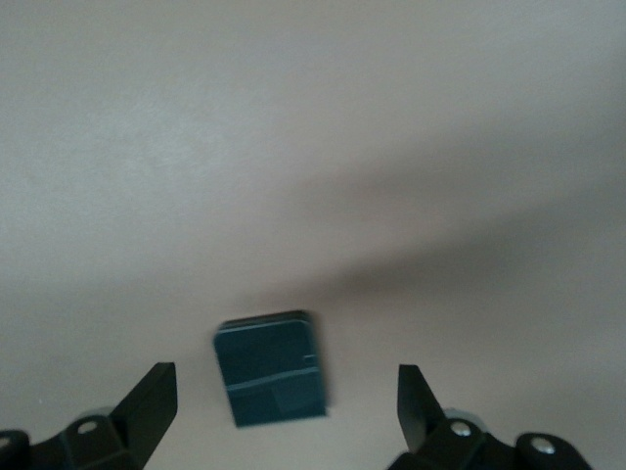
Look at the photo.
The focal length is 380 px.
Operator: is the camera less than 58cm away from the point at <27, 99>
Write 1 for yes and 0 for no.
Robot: 1
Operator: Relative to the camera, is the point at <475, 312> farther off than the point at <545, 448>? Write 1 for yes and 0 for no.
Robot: 1
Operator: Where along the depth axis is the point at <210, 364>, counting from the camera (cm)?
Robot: 29.4cm
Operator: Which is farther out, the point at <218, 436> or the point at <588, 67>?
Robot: the point at <218, 436>
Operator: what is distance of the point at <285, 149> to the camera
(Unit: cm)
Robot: 25.8cm
